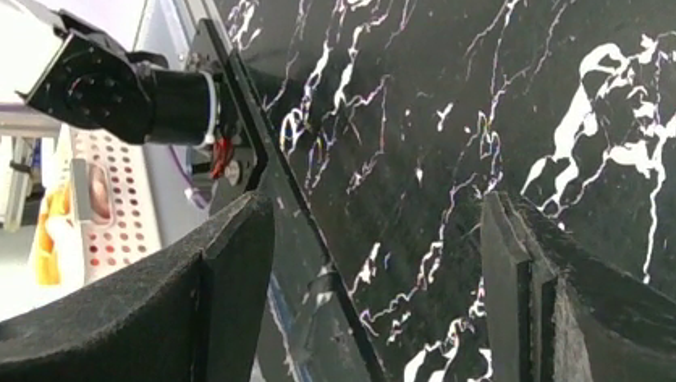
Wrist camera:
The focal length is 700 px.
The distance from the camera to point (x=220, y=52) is 60.9 centimetres.
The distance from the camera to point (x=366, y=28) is 40.4 centimetres.
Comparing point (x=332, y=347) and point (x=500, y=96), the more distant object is point (x=332, y=347).
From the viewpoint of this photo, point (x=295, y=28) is 48.8 centimetres away.
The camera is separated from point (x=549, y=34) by 27.7 centimetres.
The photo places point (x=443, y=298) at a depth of 33.8 centimetres.
